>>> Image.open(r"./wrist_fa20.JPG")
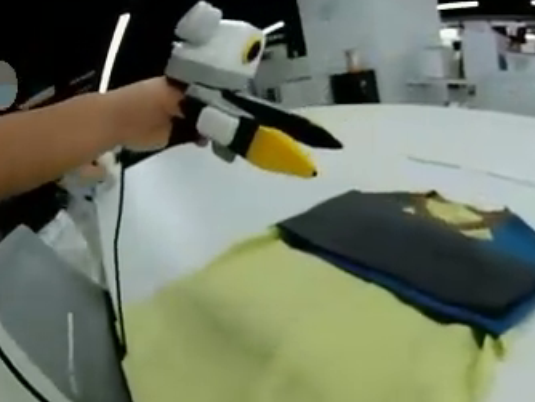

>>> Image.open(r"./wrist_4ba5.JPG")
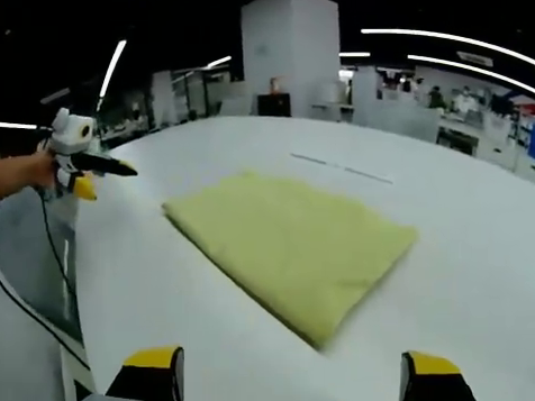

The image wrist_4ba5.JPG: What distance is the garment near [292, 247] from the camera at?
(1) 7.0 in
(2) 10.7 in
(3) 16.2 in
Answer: 2
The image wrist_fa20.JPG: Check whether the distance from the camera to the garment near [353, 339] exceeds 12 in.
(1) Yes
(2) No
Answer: 2
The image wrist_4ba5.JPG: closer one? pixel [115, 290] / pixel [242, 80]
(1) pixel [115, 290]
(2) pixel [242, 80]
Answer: 1
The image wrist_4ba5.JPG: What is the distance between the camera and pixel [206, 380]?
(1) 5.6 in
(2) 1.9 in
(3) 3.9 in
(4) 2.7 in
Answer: 1
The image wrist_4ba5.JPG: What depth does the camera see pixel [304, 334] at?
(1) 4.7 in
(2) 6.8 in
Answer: 2
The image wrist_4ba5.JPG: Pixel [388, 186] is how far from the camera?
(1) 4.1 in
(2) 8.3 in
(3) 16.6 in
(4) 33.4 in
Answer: 3
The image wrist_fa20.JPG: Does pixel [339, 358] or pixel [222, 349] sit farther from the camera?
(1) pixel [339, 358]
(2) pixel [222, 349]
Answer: 2
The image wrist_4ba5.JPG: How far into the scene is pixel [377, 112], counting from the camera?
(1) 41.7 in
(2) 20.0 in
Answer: 1
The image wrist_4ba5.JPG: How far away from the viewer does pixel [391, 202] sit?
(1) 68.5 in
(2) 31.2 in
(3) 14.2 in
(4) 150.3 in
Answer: 3
